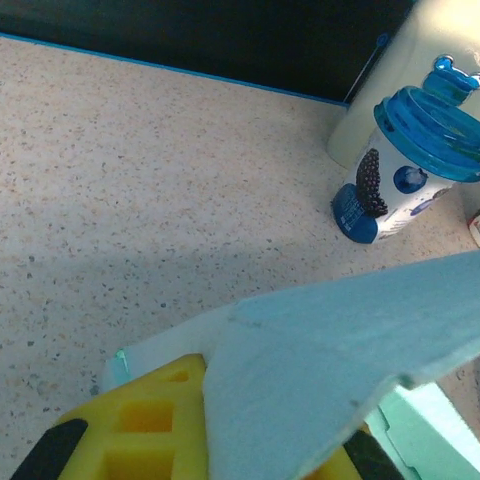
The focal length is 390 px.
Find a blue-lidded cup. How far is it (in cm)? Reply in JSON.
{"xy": [426, 147], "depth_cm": 26.6}
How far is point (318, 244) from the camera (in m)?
0.32
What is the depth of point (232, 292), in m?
0.26
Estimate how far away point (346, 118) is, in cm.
41.7
